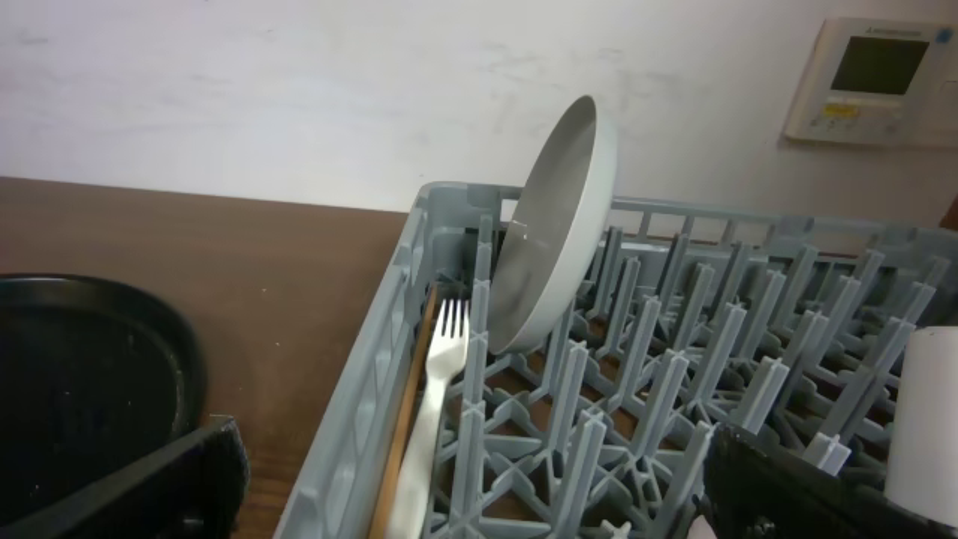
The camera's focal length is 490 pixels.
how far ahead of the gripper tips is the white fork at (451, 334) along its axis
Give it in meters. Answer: 0.197
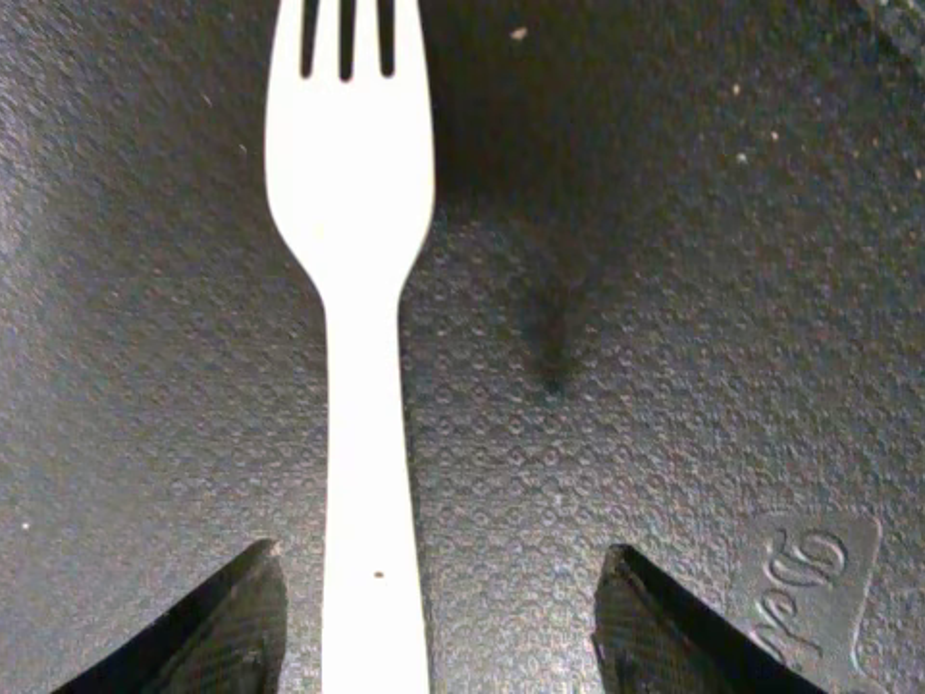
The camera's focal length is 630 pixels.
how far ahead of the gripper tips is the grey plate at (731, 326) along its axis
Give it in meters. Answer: 0.033
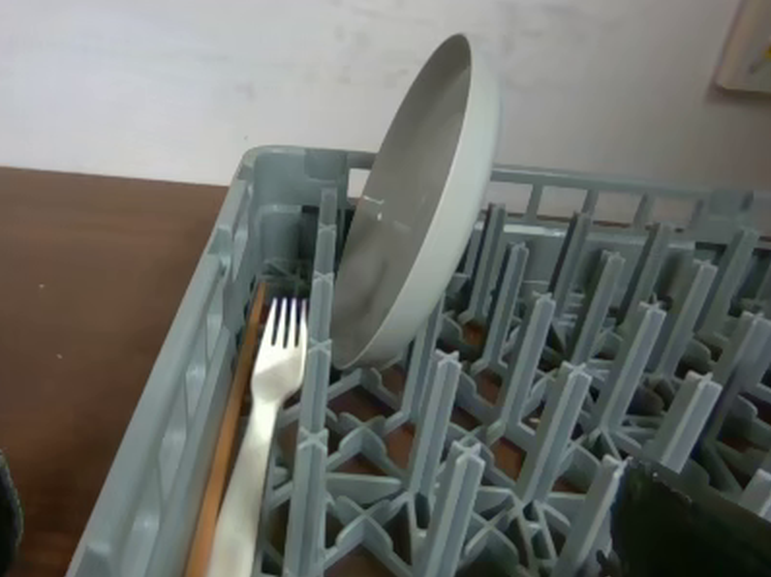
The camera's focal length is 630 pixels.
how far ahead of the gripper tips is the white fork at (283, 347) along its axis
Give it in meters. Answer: 0.195
